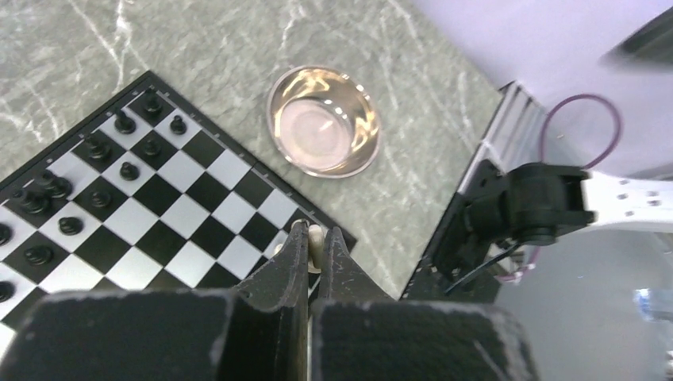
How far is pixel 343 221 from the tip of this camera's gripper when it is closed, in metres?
0.259

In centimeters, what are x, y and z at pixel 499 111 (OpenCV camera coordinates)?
(27.7, -13.7, 57.6)

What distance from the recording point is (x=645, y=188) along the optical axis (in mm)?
352

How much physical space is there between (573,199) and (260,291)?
1.277 feet

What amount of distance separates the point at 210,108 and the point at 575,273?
60.0cm

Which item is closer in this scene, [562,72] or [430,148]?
[430,148]

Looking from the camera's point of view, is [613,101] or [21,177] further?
[613,101]

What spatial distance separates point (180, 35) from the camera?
38.3cm

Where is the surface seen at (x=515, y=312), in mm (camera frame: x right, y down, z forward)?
(254, 169, 480)

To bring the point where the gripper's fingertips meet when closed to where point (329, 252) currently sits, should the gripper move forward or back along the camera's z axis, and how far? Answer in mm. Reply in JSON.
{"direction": "back", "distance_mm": 42}

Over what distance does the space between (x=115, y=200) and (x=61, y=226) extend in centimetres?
4.3

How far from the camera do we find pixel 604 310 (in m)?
0.558

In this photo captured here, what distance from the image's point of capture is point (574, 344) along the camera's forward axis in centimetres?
51.3

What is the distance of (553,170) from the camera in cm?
36.3

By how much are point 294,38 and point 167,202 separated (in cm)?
26.5

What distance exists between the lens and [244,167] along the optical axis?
1.176 feet

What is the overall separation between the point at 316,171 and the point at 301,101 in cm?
10.0

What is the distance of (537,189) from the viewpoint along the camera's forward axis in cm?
36.2

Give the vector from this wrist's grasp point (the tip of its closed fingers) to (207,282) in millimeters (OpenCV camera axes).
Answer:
(-113, 66, 167)

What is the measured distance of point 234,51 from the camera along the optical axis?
0.405 m

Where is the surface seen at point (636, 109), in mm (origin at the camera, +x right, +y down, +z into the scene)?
(474, -131, 535)

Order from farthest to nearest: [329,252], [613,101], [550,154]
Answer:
[550,154], [613,101], [329,252]

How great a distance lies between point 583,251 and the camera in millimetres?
574

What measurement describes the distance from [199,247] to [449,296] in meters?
0.306

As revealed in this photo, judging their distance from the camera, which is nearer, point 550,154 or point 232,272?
point 232,272

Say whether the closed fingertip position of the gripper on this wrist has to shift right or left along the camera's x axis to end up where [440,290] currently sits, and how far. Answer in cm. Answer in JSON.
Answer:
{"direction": "right", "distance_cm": 14.1}

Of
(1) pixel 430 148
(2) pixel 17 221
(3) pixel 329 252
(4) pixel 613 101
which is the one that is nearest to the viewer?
(3) pixel 329 252
